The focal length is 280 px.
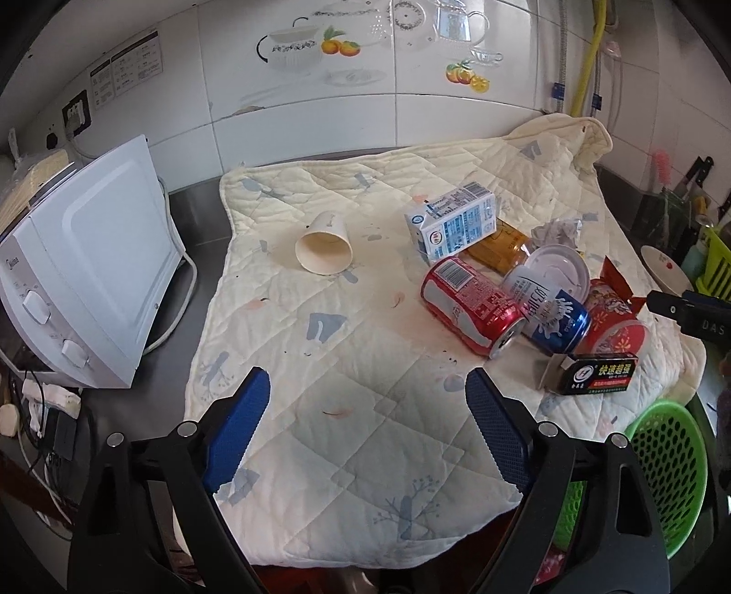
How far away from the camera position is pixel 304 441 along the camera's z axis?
221 mm

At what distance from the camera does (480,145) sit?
0.464 meters

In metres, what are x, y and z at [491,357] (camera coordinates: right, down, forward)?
(0.125, 0.063, 0.262)

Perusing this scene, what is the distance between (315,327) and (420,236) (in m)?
0.155

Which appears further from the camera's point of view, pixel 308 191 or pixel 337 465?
pixel 308 191

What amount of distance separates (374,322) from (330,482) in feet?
0.590

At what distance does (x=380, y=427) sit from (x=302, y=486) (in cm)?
8.8

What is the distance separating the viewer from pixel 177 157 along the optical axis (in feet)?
1.262

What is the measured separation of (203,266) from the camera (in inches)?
17.09

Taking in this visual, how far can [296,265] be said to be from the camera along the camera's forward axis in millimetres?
398

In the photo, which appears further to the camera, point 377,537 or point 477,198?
point 477,198

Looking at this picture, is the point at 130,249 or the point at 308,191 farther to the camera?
the point at 308,191

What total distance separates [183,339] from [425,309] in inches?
12.63

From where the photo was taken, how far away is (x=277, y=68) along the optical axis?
0.330 metres

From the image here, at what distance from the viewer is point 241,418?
8.4cm

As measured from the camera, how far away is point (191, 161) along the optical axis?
399 mm

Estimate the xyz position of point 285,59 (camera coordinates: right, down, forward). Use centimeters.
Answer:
(-13.4, -38.3, 32.3)

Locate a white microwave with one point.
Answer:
(87, 278)
